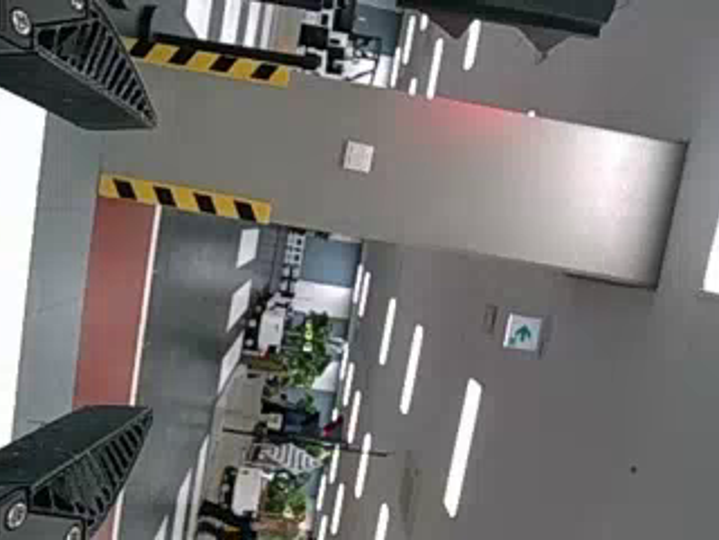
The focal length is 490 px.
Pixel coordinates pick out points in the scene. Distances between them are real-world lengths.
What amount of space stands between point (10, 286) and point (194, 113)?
1934mm

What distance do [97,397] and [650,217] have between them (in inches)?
121.13

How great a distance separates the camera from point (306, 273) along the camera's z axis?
1143.0 centimetres

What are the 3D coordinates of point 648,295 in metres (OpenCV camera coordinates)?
(1.422, 0.127, 2.464)

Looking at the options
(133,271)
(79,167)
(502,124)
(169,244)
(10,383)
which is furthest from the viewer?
(169,244)

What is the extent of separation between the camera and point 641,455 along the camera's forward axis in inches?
92.03

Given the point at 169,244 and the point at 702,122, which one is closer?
the point at 702,122

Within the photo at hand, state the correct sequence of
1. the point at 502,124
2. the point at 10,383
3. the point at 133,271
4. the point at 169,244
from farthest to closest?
1. the point at 169,244
2. the point at 133,271
3. the point at 502,124
4. the point at 10,383

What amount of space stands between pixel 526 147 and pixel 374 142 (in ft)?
2.352

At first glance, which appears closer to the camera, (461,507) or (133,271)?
(133,271)

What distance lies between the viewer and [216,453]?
7327 mm

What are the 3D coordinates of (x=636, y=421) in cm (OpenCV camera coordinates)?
(133.6, 73.3, 240.6)

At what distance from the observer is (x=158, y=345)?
12.105 feet

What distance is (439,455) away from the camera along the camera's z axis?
16.798 ft

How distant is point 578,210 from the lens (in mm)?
2349

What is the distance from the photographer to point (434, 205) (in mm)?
2296

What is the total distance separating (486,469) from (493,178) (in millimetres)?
2668

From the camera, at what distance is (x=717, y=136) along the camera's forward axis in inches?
86.72

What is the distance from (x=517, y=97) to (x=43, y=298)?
4207mm

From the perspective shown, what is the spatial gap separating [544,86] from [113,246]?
350.3cm

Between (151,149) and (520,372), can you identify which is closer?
(151,149)

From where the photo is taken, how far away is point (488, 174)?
2.305 metres

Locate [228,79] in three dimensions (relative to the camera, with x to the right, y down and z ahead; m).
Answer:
(-0.600, -0.868, 2.180)
